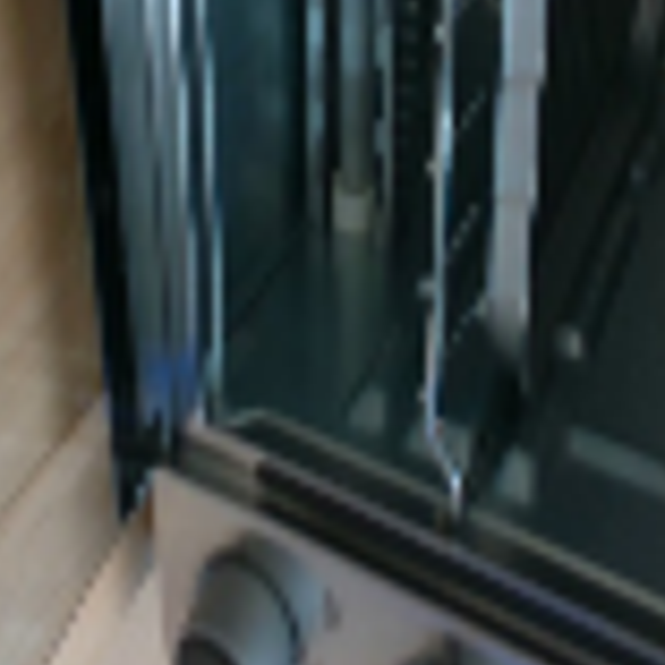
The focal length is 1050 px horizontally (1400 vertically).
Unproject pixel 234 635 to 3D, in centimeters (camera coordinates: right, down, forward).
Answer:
(-2.7, 6.3, 29.6)

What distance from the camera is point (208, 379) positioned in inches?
12.36

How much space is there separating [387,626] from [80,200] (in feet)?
0.396

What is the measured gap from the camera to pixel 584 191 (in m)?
0.363

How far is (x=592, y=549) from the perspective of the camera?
27.5 cm

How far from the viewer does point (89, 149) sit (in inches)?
11.02

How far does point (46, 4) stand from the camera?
0.860ft

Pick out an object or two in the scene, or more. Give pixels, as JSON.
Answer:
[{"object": "tray", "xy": [473, 123]}]

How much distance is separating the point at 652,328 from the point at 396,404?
3.41 inches

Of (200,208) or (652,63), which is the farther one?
(652,63)

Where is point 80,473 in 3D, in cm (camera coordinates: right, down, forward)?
(-7.4, 3.1, 31.1)

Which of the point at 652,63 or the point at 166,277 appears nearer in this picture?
the point at 166,277

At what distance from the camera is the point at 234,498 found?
0.304 metres

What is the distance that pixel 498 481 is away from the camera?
11.42 inches

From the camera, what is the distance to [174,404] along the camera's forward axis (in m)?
0.308

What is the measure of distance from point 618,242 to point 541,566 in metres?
0.119

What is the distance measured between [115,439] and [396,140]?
0.118 metres

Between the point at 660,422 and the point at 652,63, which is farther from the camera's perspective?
the point at 652,63
